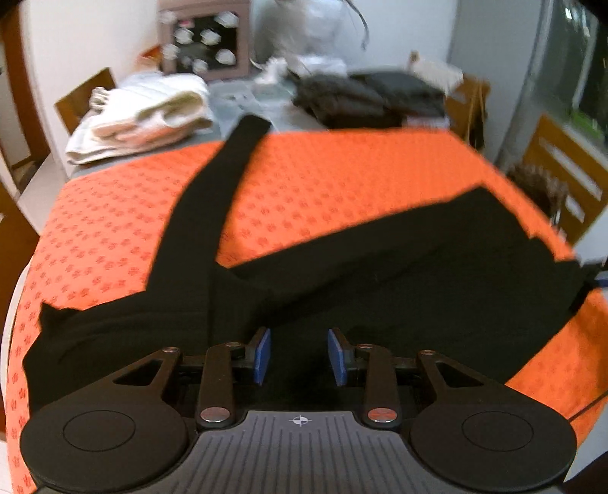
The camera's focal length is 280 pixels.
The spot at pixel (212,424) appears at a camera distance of 0.056 metres.
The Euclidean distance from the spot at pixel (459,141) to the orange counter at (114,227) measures 0.676 metres.
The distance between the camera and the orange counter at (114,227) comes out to 0.294 metres.
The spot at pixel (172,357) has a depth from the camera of 0.087 metres.
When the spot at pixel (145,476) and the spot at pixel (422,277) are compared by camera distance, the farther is the spot at pixel (422,277).
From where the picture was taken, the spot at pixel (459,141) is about 0.529 metres away.
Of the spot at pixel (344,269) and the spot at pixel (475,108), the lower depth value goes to the spot at pixel (344,269).
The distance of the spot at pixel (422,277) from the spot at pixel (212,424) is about 0.247 metres.
